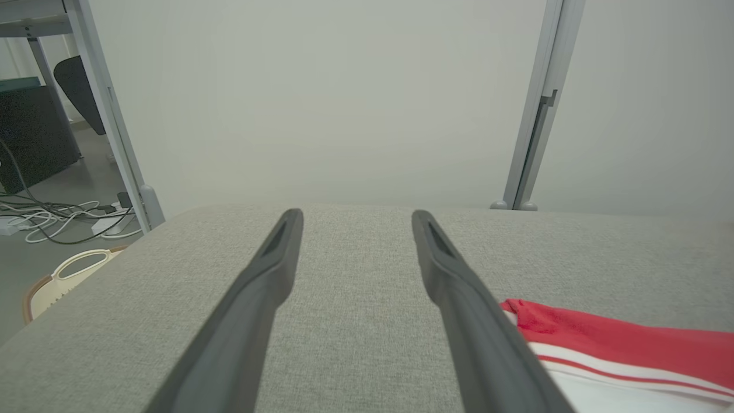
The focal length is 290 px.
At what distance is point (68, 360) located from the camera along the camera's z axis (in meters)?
0.211

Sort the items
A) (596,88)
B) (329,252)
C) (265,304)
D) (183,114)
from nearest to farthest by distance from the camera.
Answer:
(265,304), (329,252), (596,88), (183,114)

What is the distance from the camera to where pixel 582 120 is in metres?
0.610

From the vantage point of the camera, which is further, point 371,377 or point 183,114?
point 183,114

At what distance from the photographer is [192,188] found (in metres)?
0.808

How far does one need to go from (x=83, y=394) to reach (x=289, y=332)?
14.5 centimetres

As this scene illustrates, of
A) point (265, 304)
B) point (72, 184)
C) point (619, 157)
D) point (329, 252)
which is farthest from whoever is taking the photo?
point (72, 184)

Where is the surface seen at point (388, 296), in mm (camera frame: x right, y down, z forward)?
(20, 81, 259)

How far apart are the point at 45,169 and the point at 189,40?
1.295 m

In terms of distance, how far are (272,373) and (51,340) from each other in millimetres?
205

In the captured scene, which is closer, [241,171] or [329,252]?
[329,252]

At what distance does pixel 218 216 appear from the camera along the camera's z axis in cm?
42.6

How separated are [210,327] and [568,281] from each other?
1.014 ft

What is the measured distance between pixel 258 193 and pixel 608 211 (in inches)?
35.85

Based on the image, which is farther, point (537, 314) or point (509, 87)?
point (509, 87)

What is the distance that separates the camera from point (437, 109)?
630 millimetres

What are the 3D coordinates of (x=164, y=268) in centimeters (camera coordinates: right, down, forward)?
(-22.4, 6.8, 31.1)

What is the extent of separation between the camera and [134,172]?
822 millimetres

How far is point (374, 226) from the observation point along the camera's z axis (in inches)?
14.75

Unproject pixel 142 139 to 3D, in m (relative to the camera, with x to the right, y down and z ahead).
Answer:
(-0.610, -0.182, 0.751)

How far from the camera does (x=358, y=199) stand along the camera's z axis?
752mm

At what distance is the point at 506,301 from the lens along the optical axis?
9.75 inches

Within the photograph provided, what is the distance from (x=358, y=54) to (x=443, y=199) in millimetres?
397
